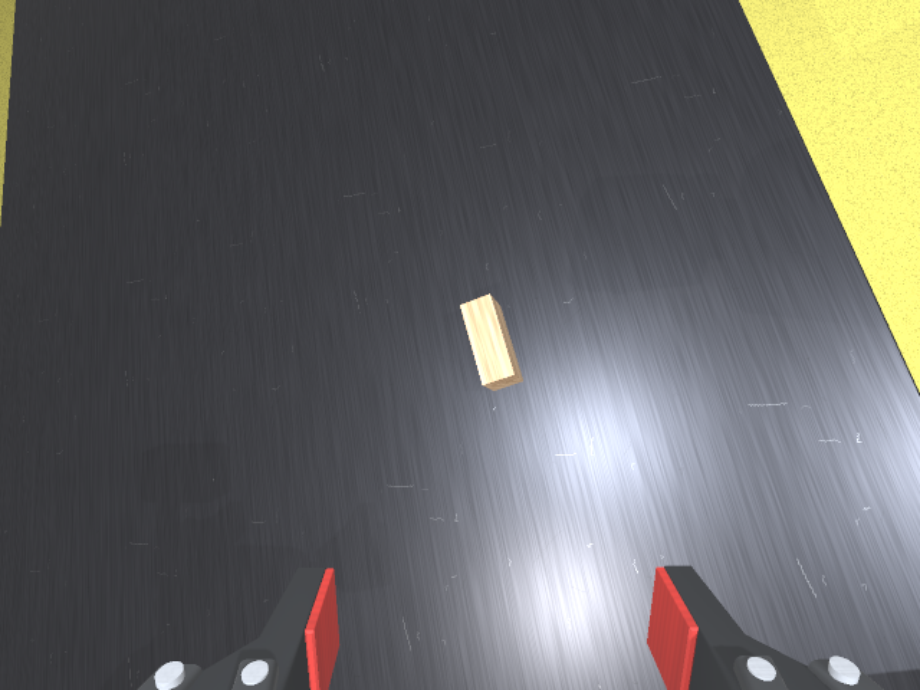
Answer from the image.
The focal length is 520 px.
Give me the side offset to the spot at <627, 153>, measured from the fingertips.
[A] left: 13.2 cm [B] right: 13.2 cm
[B]
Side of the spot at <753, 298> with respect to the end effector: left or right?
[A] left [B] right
[B]
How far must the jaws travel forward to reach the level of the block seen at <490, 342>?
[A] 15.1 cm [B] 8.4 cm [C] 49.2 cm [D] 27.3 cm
[D]
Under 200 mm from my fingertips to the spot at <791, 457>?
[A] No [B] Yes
[A]
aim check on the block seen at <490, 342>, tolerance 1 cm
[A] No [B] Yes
[A]
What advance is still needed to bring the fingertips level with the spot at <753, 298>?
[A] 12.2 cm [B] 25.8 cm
[B]
